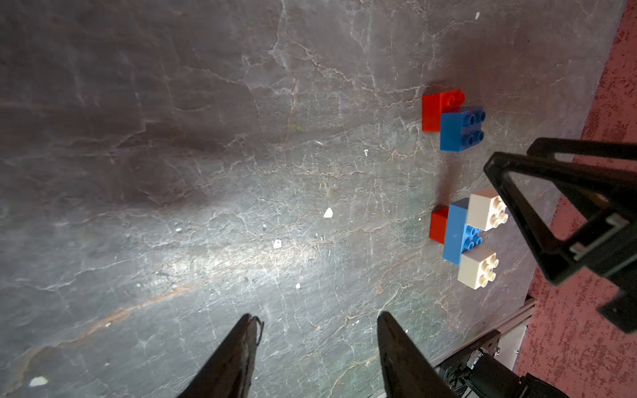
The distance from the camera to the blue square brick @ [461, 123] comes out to 19.0 centimetres.
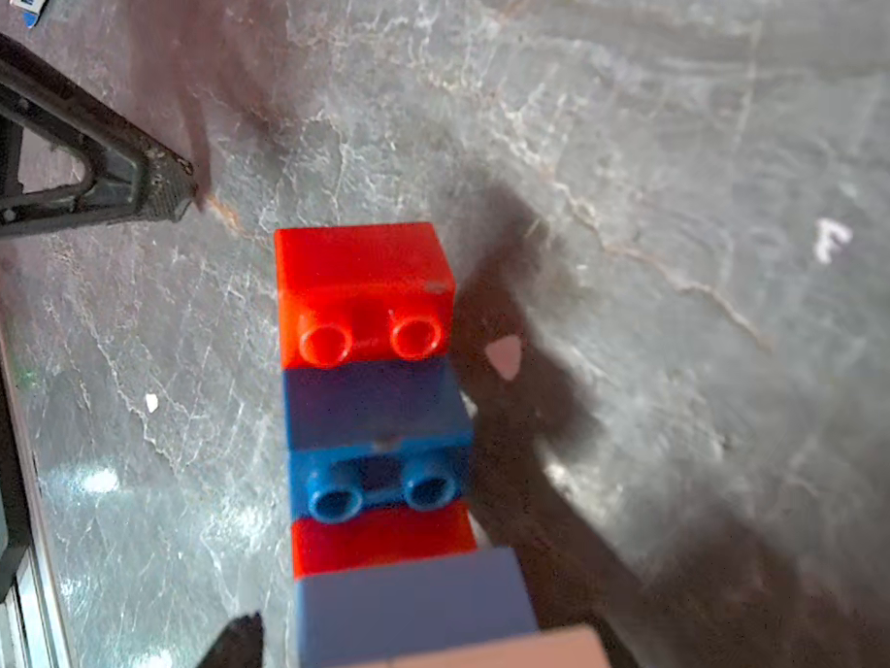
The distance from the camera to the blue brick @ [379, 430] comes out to 10.6 centimetres.
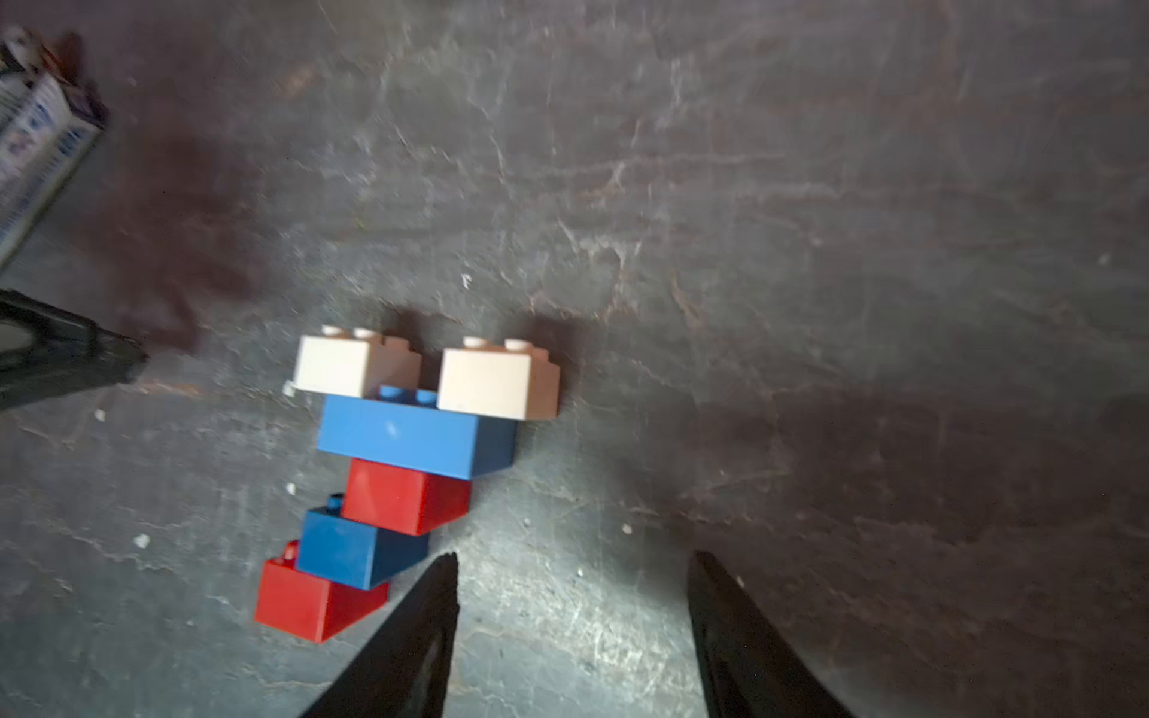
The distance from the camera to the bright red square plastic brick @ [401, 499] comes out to 13.4 centimetres.
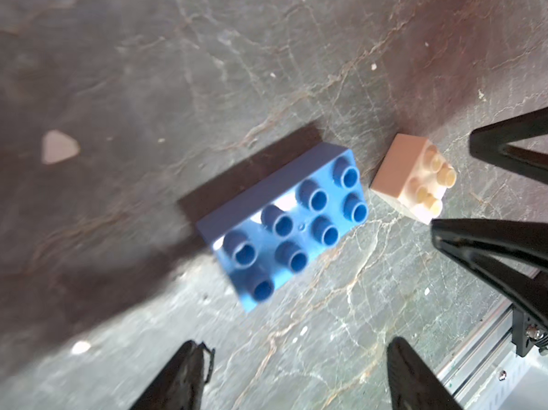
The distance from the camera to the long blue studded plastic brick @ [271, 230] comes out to 10.8 centimetres.
